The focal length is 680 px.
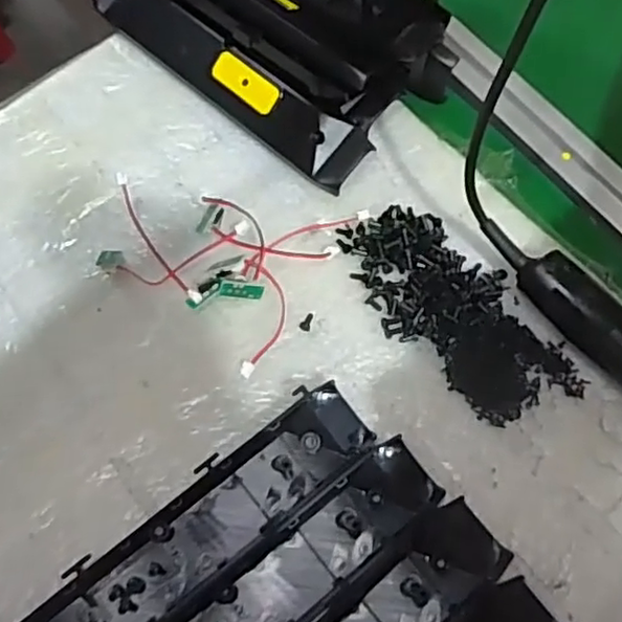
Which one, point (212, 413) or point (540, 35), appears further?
point (540, 35)

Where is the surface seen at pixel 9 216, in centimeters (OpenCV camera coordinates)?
(-22.6, -7.1, 51.1)

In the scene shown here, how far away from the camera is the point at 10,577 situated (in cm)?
40.7

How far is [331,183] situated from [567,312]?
0.19 meters

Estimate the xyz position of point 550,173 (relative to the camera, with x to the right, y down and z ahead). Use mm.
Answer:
(181, -104, 514)

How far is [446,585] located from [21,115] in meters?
0.48

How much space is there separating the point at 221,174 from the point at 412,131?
0.15 metres

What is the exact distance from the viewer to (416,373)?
454 millimetres

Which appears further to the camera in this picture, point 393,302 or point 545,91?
point 545,91

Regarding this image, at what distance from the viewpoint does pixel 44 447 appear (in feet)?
1.45

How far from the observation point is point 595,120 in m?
0.54

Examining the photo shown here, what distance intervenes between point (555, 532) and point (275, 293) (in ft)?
0.78

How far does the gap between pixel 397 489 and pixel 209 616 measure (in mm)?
134

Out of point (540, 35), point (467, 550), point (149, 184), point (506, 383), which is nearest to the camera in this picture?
point (467, 550)

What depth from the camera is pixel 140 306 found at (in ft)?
1.56

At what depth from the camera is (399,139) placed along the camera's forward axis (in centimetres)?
52.6

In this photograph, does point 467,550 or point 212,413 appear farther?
point 212,413

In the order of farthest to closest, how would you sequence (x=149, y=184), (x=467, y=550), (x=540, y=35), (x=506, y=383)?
(x=540, y=35)
(x=149, y=184)
(x=506, y=383)
(x=467, y=550)

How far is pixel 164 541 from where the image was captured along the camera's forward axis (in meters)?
0.41

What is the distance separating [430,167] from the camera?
1.692 ft

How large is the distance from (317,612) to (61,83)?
0.45 m

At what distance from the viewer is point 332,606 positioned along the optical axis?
396 mm

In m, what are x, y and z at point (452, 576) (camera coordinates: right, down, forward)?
(0.084, 0.158, 0.398)
